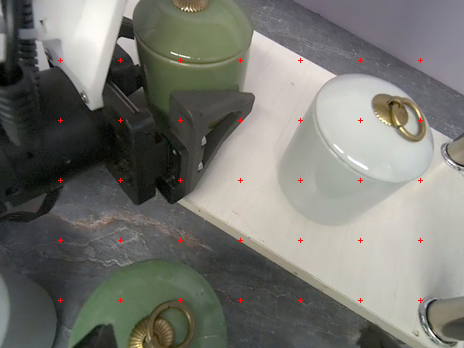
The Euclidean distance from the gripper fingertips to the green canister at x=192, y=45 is 14 cm.
